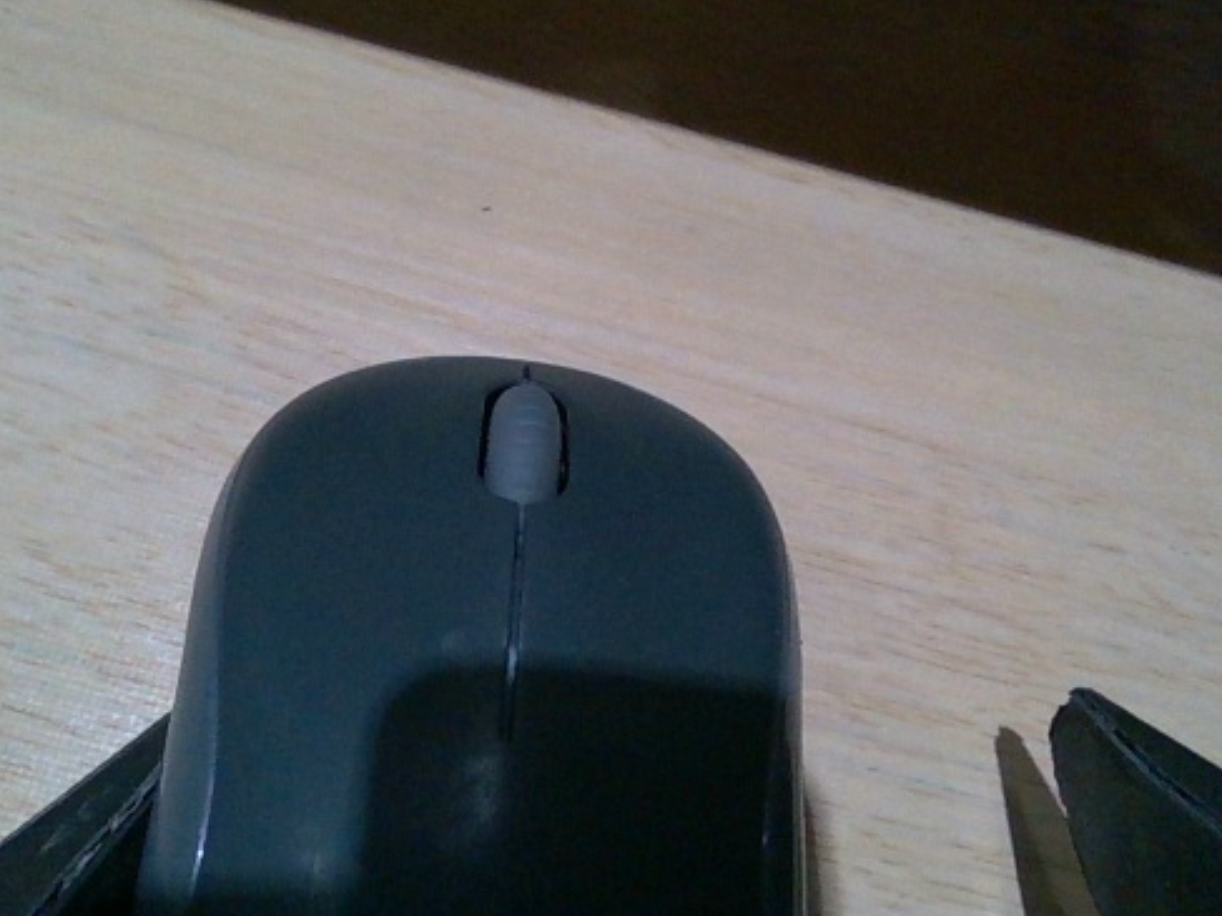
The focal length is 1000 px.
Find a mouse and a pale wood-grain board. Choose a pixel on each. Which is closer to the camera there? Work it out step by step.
Mouse: pixel (490, 643), depth ≈ 7.8 cm
Pale wood-grain board: pixel (3, 392), depth ≈ 11.8 cm
Comparison: 7.8 < 11.8
Answer: mouse
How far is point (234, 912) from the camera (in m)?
0.068
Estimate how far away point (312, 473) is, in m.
0.087
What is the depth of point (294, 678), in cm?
7.6
